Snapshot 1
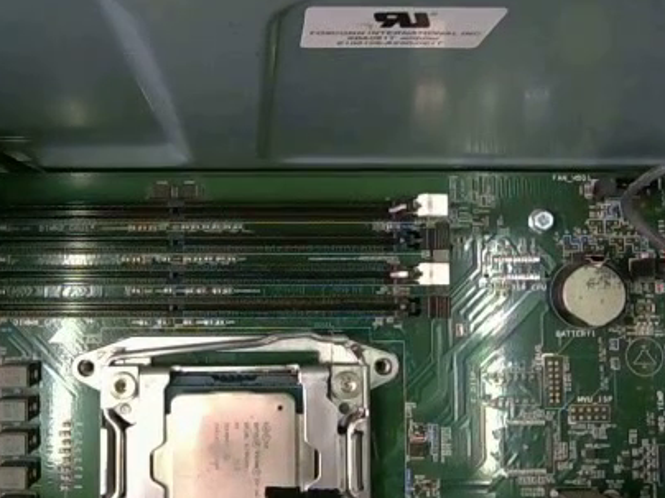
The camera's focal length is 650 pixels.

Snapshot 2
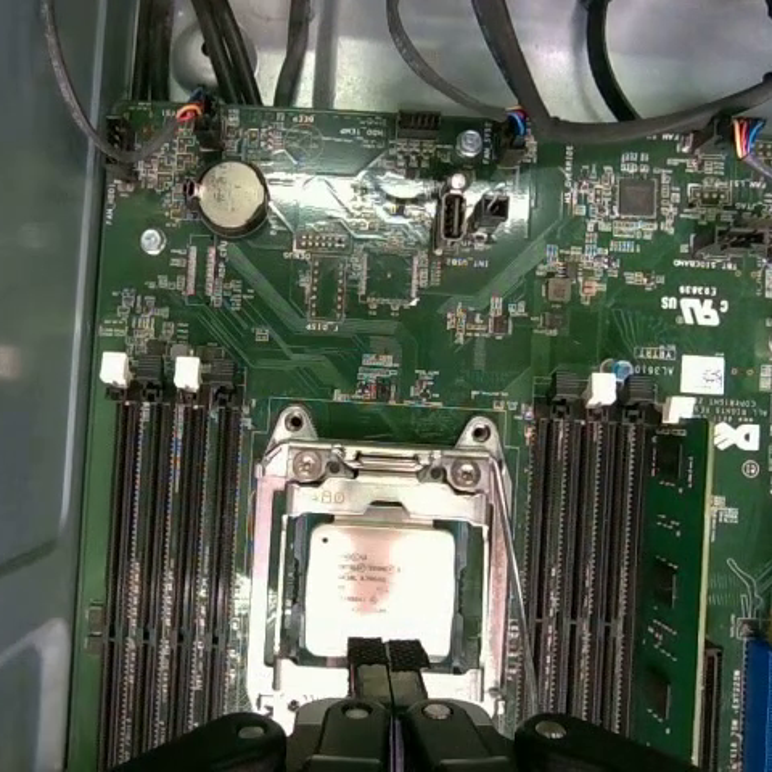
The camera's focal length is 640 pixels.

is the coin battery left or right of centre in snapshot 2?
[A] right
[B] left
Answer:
B
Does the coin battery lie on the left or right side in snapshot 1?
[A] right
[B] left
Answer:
A
